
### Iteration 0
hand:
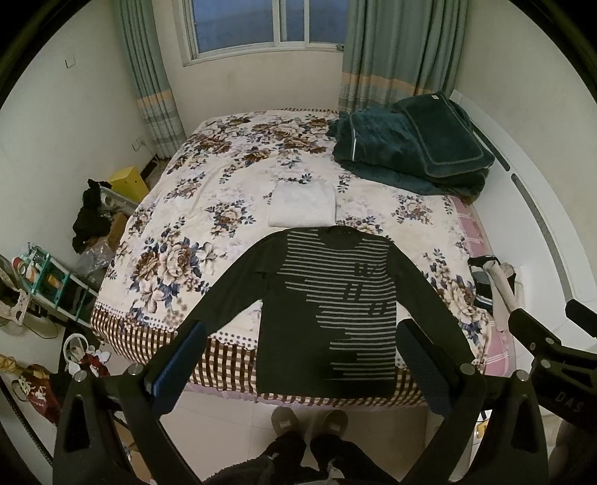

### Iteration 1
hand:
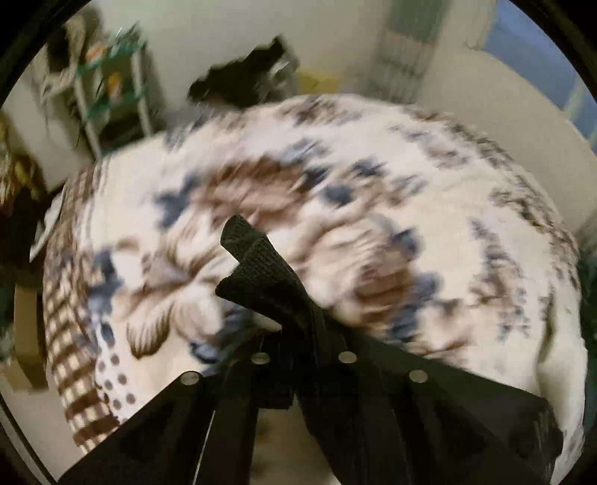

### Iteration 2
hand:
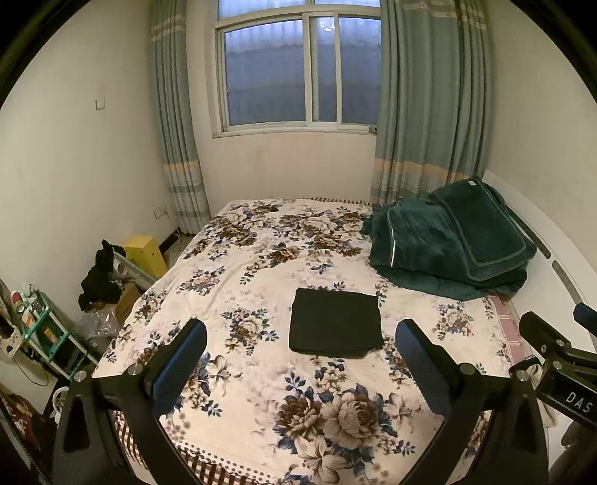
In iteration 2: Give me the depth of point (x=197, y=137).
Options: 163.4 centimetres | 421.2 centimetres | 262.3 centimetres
163.4 centimetres
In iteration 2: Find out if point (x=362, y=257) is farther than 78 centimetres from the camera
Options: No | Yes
Yes
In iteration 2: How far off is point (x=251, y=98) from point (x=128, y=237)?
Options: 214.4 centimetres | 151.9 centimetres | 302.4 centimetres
151.9 centimetres
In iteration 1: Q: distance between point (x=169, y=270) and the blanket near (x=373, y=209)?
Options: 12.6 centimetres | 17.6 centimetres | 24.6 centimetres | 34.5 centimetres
24.6 centimetres
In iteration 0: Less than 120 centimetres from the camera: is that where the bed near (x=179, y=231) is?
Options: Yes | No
Yes
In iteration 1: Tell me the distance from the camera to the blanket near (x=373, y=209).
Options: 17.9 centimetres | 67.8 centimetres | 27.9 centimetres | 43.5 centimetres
27.9 centimetres
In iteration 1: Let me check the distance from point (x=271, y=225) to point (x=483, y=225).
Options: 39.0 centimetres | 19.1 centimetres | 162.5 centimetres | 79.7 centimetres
39.0 centimetres
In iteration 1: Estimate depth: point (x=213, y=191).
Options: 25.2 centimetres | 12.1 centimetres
25.2 centimetres
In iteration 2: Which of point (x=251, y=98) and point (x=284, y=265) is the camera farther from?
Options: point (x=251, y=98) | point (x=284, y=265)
point (x=251, y=98)
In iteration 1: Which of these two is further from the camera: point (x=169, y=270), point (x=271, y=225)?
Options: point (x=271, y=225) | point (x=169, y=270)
point (x=271, y=225)
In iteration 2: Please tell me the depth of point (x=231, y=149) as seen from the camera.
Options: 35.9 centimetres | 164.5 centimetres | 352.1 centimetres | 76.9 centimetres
164.5 centimetres
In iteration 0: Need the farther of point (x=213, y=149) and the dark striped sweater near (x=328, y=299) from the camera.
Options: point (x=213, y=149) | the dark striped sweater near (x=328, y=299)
point (x=213, y=149)
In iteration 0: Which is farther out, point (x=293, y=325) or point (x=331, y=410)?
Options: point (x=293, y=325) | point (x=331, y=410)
point (x=331, y=410)
